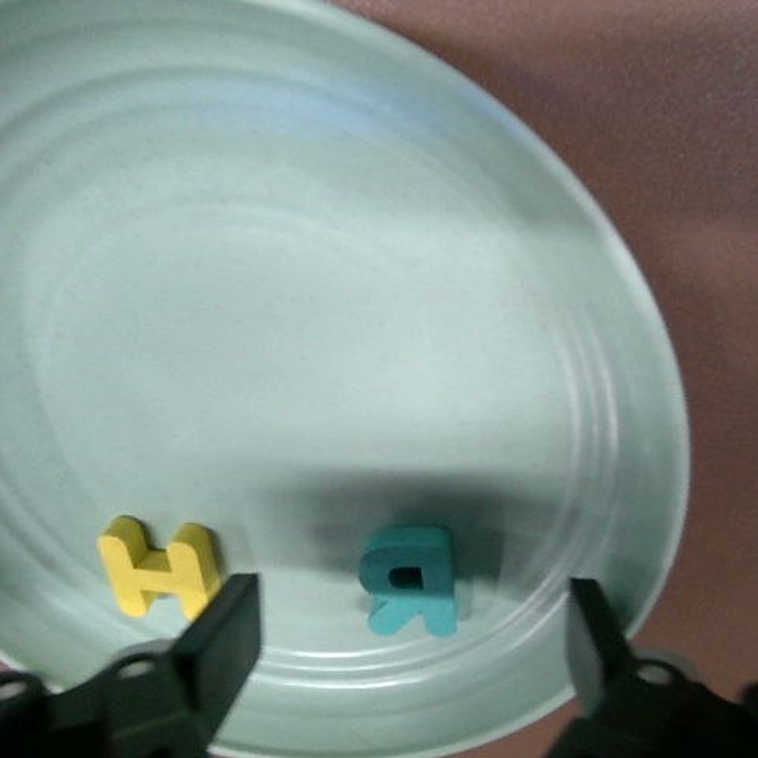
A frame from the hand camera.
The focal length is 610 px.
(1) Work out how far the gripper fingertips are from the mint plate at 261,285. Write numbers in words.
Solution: Nine centimetres
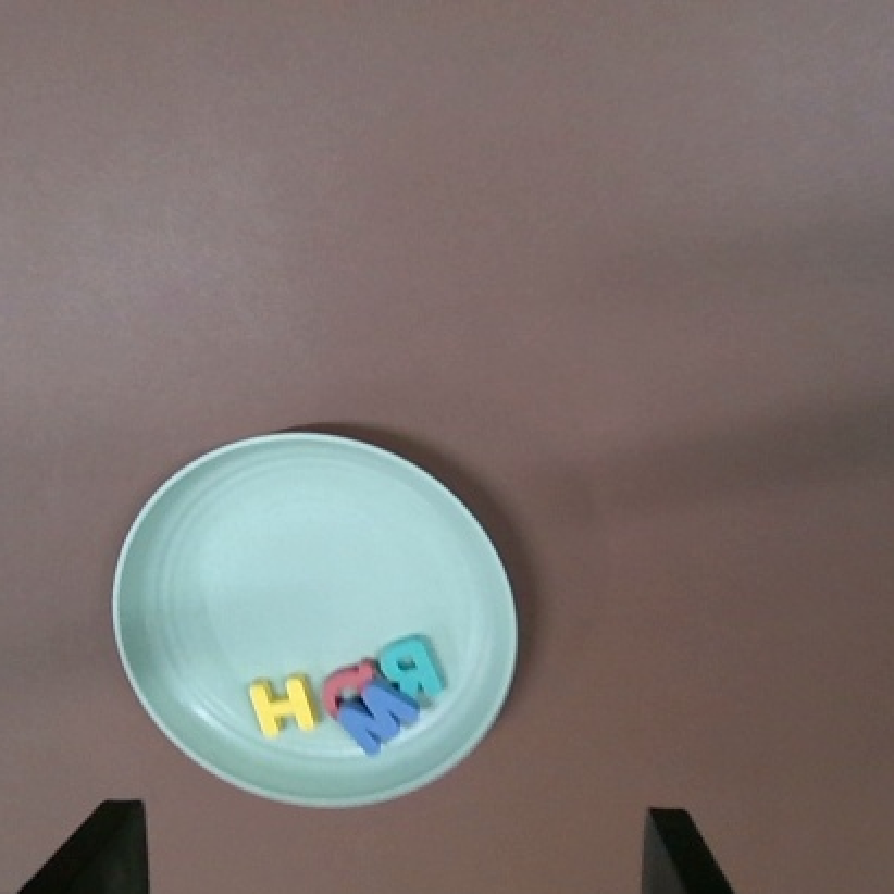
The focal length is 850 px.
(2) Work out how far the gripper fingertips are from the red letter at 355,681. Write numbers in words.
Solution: Twenty-eight centimetres
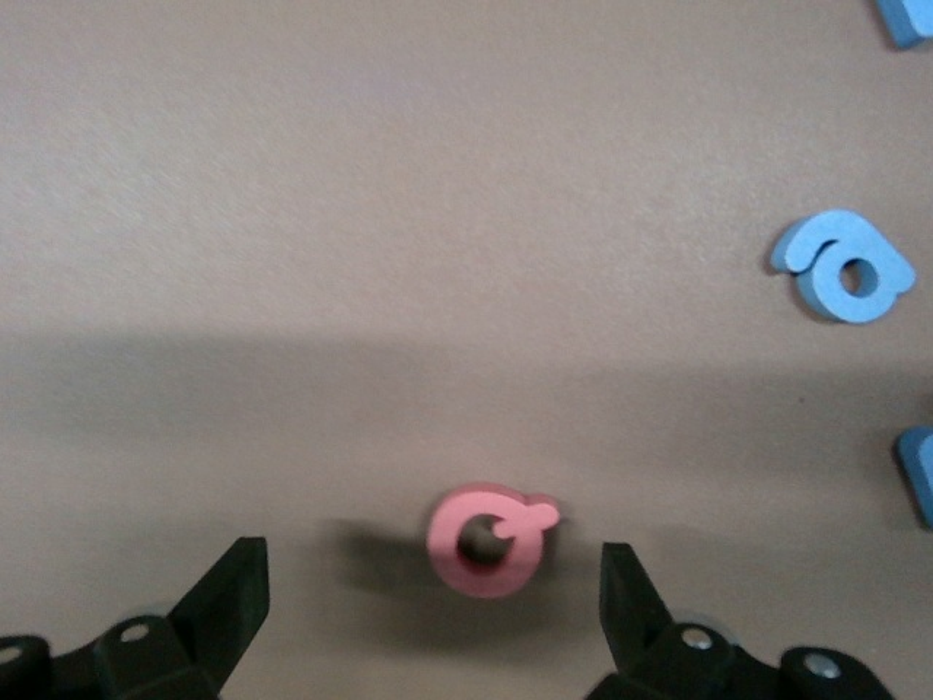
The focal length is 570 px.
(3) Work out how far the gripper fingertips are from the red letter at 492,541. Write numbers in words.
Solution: Two centimetres
